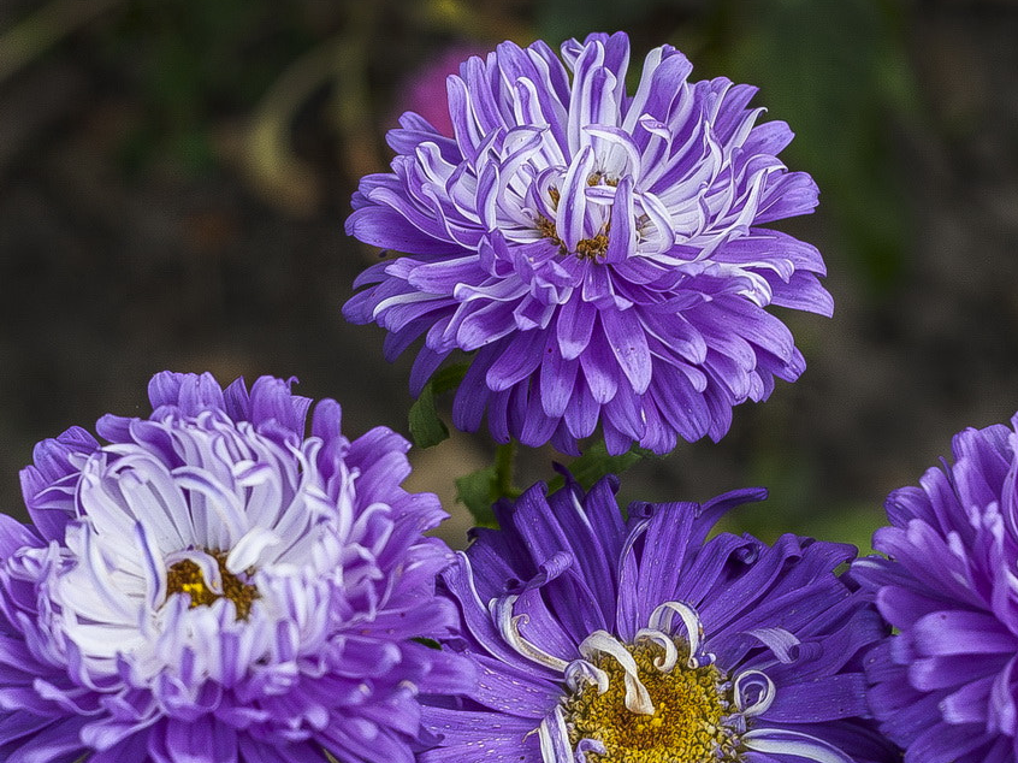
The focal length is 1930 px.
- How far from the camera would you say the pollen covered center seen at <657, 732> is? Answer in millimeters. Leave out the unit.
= 302
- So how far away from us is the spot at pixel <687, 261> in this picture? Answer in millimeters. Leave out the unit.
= 293
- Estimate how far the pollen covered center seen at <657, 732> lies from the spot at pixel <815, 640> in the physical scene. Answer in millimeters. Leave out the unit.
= 30
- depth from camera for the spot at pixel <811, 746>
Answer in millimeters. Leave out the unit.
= 292
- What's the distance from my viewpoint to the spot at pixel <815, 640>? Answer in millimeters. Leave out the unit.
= 294
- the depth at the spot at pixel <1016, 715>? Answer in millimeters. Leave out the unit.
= 263
